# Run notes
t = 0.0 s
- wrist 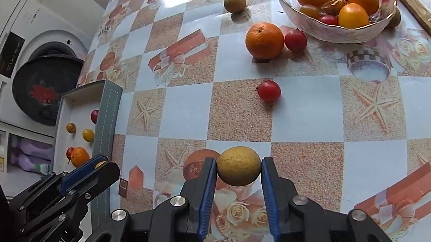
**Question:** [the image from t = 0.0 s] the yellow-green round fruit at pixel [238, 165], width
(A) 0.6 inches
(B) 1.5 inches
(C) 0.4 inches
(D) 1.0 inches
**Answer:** (D) 1.0 inches

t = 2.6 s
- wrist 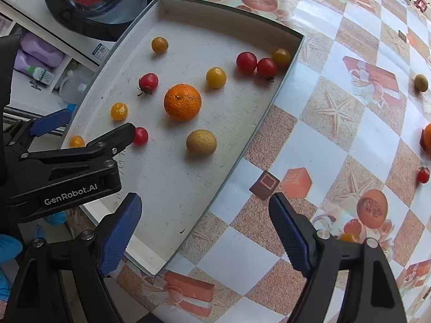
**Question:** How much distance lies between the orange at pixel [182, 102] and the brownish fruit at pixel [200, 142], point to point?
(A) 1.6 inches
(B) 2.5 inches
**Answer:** (A) 1.6 inches

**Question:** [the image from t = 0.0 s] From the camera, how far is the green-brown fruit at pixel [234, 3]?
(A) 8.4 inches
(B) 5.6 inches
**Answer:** (A) 8.4 inches

